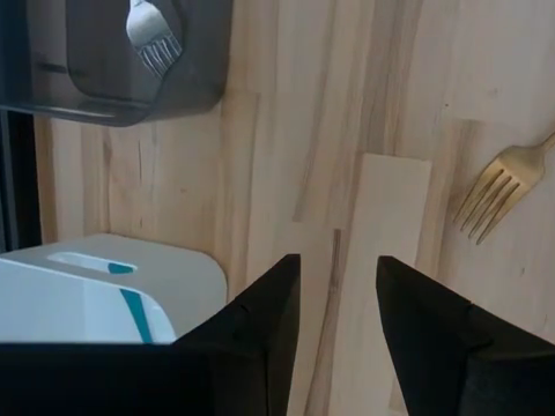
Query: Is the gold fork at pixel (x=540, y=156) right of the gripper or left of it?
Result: Right.
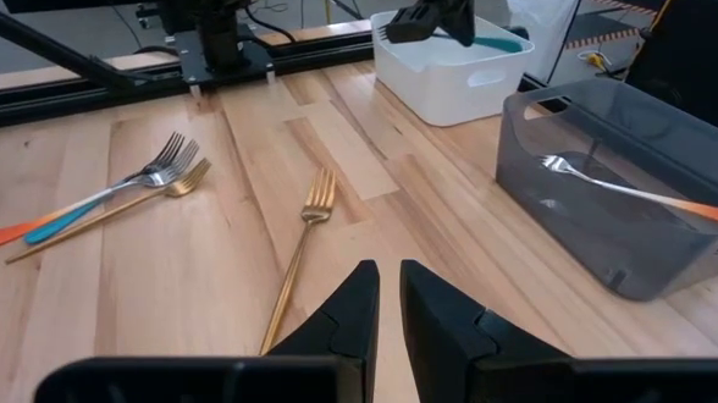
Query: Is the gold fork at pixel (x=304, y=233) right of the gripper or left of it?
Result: Left.
